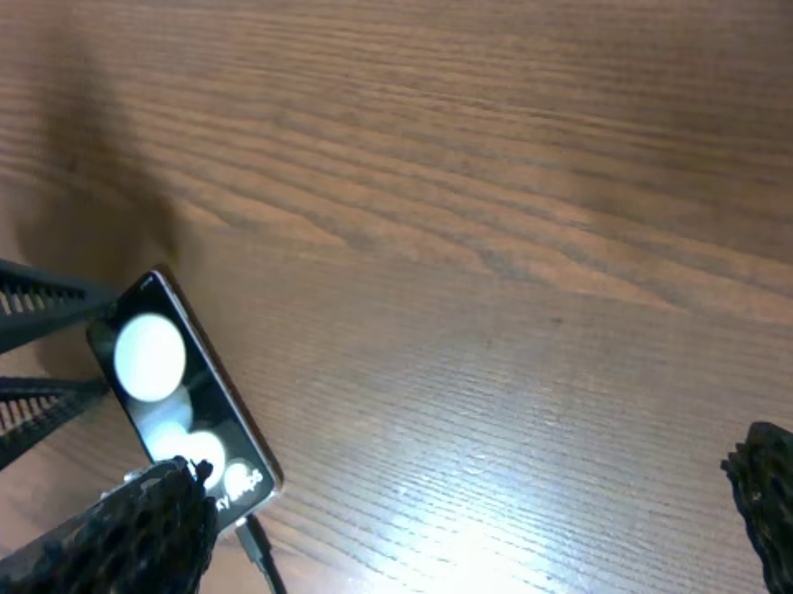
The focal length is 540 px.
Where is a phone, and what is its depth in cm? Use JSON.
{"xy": [174, 388], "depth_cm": 33.1}
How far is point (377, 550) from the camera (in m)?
0.29
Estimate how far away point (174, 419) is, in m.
0.33
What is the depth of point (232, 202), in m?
0.34
